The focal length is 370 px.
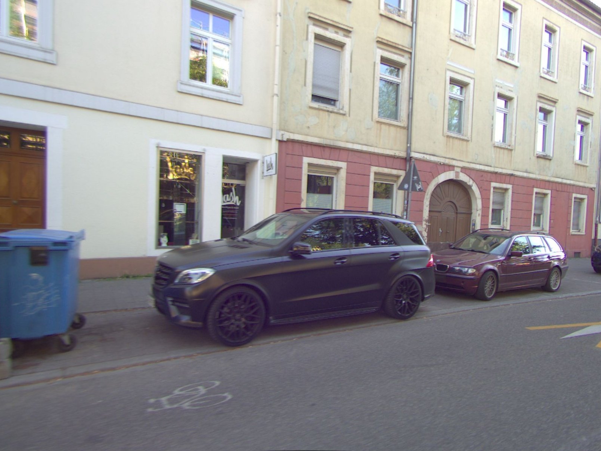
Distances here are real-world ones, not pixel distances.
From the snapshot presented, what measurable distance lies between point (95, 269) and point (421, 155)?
10089 millimetres

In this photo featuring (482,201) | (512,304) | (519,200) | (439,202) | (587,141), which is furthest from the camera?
(587,141)

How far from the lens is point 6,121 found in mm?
7203

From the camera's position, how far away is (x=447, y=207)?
1365 centimetres

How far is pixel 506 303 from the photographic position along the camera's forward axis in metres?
7.35

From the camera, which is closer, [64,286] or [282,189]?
[64,286]

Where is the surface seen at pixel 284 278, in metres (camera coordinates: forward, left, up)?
(4.91, 0.20, -0.68)

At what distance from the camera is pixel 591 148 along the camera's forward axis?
18.5m

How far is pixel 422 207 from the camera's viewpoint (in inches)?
500

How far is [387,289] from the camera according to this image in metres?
5.95

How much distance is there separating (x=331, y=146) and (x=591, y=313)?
7224mm

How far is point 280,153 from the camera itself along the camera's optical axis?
10165 mm

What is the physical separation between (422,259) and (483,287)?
225cm

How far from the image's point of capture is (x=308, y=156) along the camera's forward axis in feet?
34.8

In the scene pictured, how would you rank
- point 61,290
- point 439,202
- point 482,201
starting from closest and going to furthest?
point 61,290, point 439,202, point 482,201

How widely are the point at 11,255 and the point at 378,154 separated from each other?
9960mm

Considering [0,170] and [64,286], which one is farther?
[0,170]

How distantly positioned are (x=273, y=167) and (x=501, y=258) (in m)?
5.83

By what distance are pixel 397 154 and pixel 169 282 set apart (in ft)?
30.8

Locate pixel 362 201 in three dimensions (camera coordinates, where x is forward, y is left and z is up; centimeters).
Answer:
(1161, -196, 72)

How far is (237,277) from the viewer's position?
4582 mm

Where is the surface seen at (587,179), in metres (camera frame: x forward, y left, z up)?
(18.43, -14.51, 2.24)

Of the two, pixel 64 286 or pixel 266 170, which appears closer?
pixel 64 286
